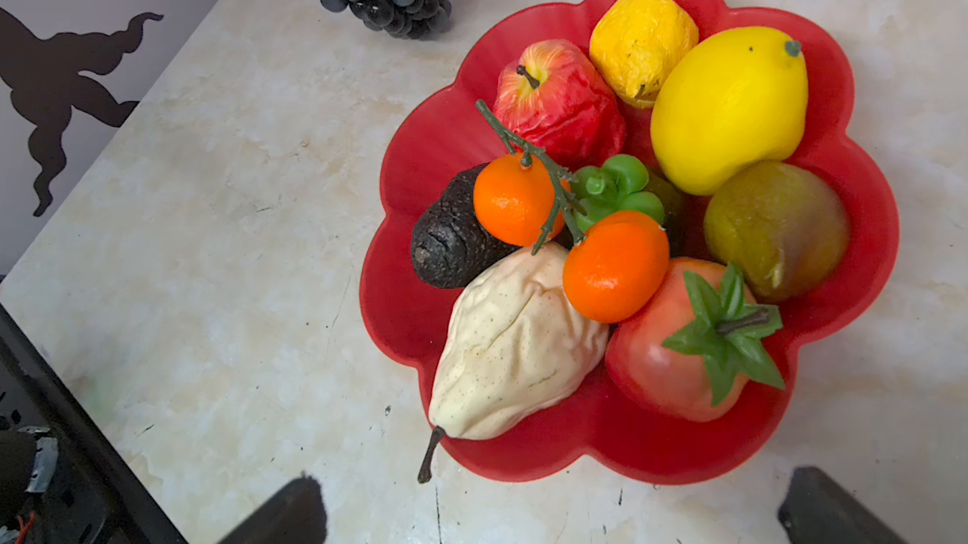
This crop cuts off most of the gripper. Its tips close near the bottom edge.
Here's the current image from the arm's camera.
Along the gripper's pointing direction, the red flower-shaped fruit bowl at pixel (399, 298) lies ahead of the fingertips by 150 mm.
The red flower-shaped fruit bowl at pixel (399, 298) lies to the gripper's left.
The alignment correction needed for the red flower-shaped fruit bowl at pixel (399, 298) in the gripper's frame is 85 mm left and 57 mm down.
